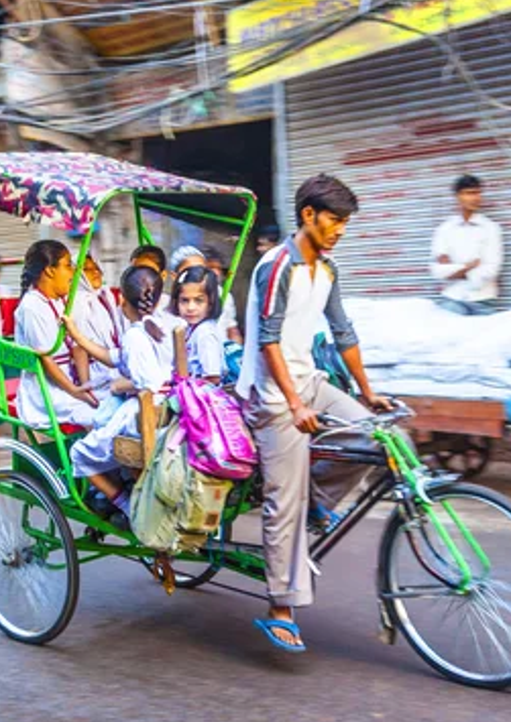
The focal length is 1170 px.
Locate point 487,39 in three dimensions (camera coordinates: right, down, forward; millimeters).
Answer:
(1761, -2438, 9013)

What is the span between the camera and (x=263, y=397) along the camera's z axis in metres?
4.18

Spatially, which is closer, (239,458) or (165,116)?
(239,458)

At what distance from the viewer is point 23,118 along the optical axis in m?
12.1

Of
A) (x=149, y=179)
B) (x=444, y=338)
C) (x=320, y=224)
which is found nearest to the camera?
(x=320, y=224)

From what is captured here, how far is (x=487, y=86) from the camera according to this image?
9.05m

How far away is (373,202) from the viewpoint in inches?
395

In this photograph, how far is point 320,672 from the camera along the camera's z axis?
4.25 meters

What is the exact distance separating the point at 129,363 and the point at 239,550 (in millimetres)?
834

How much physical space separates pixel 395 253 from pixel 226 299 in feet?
15.4

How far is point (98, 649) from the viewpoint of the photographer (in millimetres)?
4639

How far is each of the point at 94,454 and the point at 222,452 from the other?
2.11 ft

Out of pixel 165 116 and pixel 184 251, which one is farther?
pixel 165 116

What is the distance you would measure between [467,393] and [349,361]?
2.94 m

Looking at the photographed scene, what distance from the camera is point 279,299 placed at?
13.5 feet

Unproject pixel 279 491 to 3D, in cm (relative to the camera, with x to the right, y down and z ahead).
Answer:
(9, 46, 415)

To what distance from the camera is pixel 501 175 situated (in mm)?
9034

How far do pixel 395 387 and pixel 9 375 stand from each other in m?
2.52

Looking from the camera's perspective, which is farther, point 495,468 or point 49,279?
point 495,468

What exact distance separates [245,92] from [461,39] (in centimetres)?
273

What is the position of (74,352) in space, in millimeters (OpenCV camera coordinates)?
(-783, -34, 5087)

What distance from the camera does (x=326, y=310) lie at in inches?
176

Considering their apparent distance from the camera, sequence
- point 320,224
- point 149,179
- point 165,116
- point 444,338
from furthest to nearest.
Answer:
point 165,116 > point 444,338 > point 149,179 > point 320,224
